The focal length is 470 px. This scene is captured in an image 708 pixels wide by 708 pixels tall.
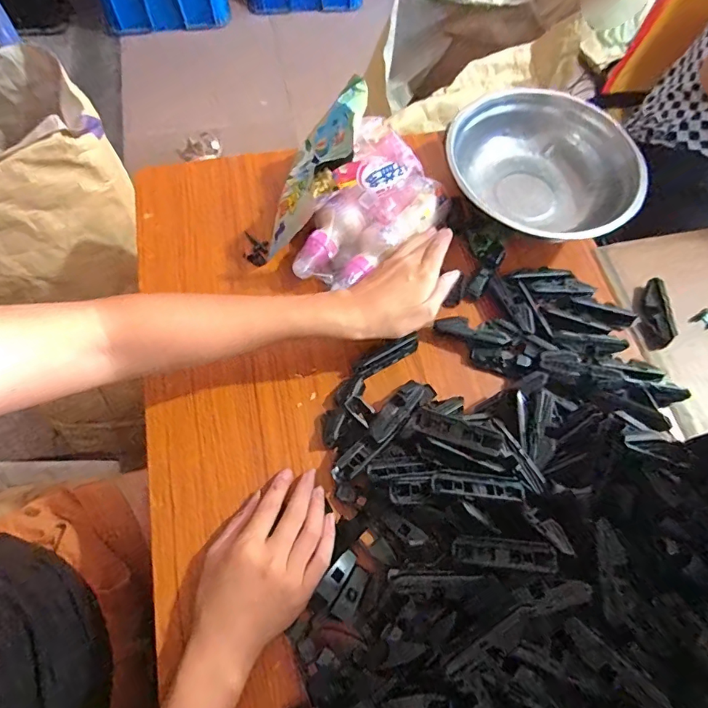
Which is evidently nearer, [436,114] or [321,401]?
[321,401]

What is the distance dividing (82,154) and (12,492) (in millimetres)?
461

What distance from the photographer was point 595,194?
508 mm

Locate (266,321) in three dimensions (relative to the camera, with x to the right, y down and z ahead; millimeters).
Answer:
(-68, -25, 365)

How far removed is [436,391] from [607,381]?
0.16 meters

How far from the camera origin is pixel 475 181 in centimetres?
54.3

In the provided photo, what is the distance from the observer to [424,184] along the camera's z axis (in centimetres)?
48.6

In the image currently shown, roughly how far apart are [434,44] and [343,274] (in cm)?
54.8

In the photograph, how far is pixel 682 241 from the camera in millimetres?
542

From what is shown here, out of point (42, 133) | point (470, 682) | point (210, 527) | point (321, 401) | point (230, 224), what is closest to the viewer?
point (470, 682)

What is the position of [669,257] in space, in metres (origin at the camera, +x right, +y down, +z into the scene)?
(0.357, -0.110, 0.530)

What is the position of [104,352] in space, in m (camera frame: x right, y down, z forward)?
(-0.170, -0.001, 0.319)

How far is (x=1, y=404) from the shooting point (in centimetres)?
27.2

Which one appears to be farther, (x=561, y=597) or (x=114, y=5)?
(x=114, y=5)

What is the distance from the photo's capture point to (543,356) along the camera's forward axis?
442mm

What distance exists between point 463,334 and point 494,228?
0.14m

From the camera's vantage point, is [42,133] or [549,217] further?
[42,133]

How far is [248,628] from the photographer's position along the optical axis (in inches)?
12.96

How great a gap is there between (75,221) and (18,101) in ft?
0.90

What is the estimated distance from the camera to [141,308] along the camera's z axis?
1.095ft

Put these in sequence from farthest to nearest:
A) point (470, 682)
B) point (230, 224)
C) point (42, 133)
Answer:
point (42, 133) > point (230, 224) > point (470, 682)

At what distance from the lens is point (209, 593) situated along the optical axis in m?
0.34
